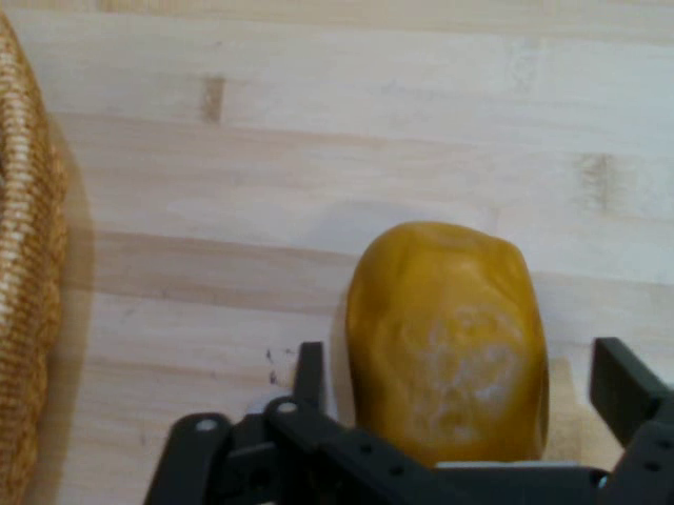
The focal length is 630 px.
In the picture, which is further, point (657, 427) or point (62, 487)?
point (62, 487)

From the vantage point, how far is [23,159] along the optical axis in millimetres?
172

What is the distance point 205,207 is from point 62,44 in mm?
100

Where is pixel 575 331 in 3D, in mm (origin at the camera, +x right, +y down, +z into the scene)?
(82, 28, 222)

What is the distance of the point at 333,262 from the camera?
0.774 ft

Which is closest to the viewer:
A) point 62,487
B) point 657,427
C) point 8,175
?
point 657,427

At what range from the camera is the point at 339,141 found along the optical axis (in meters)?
0.250

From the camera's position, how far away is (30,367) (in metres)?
0.180

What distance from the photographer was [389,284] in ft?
0.599

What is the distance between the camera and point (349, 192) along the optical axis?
24.4cm

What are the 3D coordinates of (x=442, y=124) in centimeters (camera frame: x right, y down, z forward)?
(4.1, -5.0, 24.9)

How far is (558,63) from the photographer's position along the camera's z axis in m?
0.253

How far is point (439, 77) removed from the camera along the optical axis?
0.255 meters

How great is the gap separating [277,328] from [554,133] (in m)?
0.128

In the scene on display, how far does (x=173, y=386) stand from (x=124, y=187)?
8.1 centimetres

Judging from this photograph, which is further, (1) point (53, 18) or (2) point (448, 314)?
(1) point (53, 18)

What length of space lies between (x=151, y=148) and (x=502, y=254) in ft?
0.483
